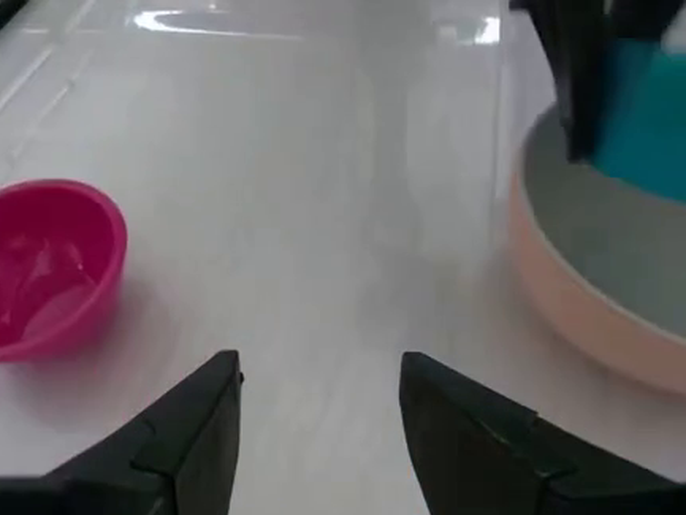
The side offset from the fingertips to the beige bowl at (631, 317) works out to 123 millimeters right.
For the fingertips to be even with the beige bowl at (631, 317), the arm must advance 84 millimeters.
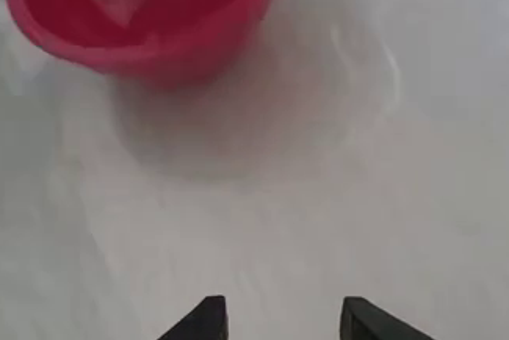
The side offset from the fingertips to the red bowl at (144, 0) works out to 52 millimeters left.
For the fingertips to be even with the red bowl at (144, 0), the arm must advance 168 millimeters.
